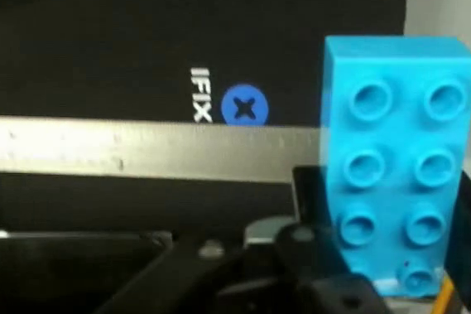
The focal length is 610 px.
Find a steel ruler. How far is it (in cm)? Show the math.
Location: (64, 146)
Endpoints: (65, 174), (67, 119)
Size in the image = √((67 - 65)² + (174 - 119)²) = 55 px
Physical size ≈ 2.6 cm
Distance = focal length · physical size / size in the image = 610 · 2.6 / 55 = 28.8 cm
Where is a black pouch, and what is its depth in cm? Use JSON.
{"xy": [139, 31], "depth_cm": 28.0}
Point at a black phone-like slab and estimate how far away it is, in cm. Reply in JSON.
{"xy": [15, 287], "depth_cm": 32.1}
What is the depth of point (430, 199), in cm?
15.0
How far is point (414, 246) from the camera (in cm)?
15.5
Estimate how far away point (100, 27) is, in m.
0.281
